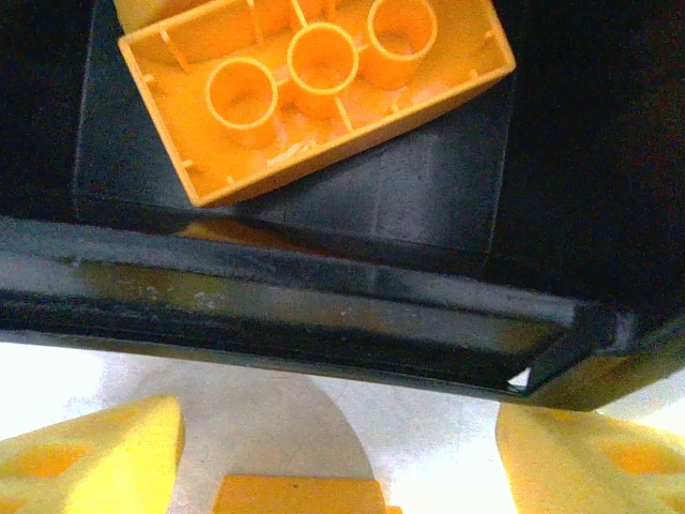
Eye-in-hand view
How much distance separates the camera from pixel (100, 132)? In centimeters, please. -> 9.5
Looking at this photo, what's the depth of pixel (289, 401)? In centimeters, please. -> 10.3
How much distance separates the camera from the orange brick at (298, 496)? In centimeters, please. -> 9.8
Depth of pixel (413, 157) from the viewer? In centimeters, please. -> 10.0
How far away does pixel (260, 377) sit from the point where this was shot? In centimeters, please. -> 10.2
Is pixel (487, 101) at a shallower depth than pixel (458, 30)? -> No.
